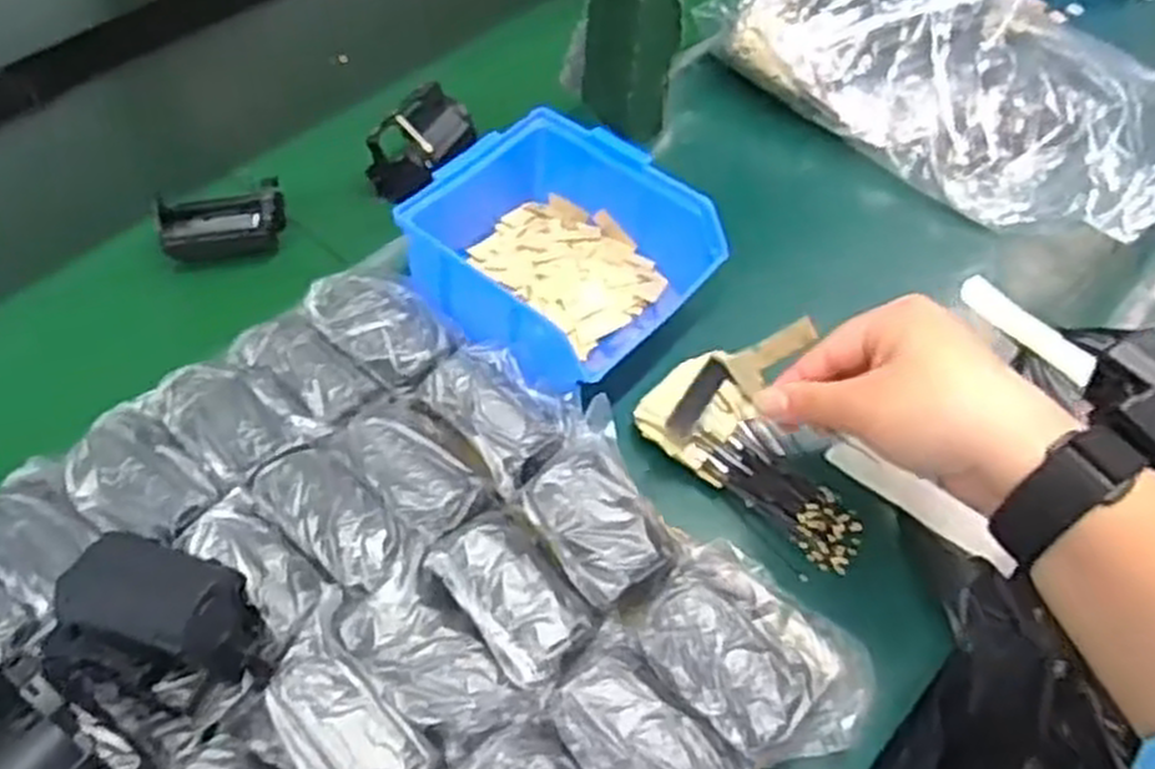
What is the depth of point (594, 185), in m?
0.47
